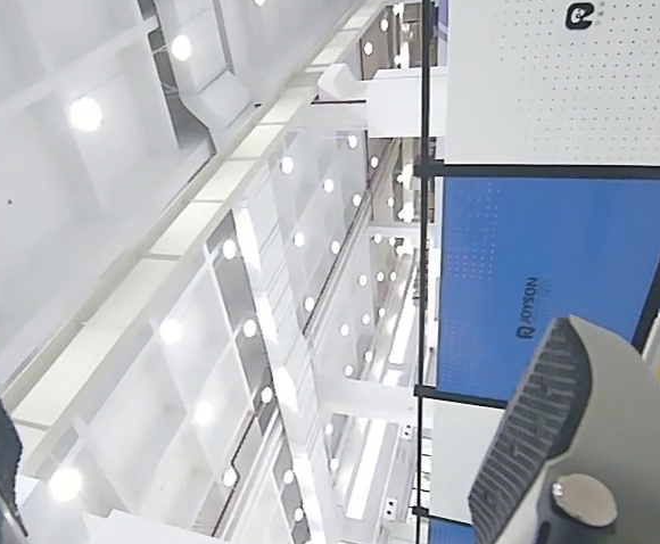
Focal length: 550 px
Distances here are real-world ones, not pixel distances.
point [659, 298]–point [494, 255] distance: 788 millimeters
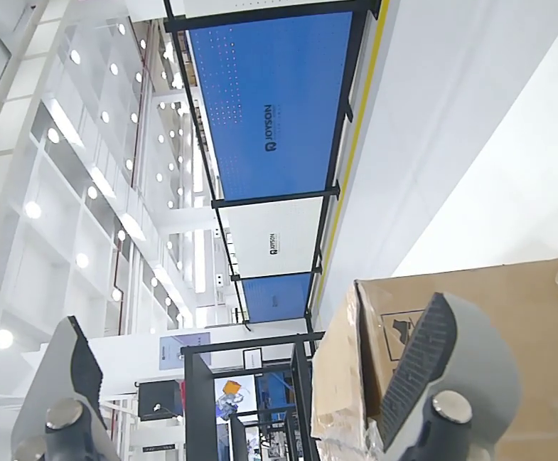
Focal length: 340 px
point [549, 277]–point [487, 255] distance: 123 millimeters
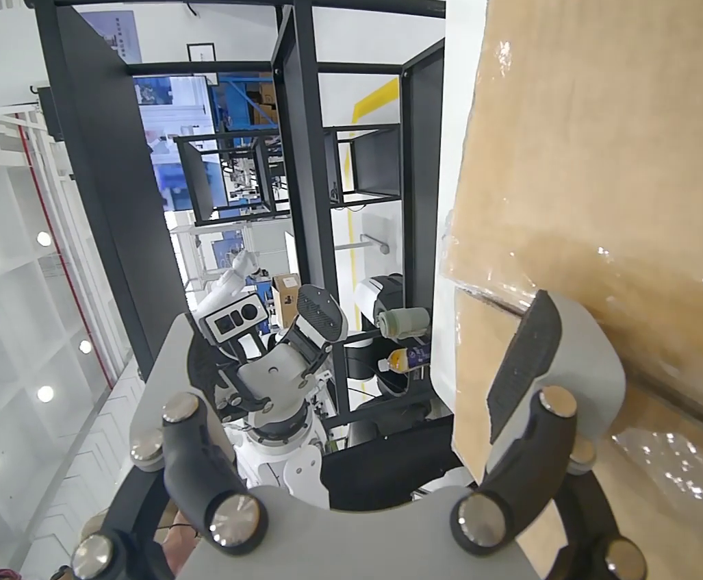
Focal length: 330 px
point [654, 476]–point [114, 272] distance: 609 millimeters
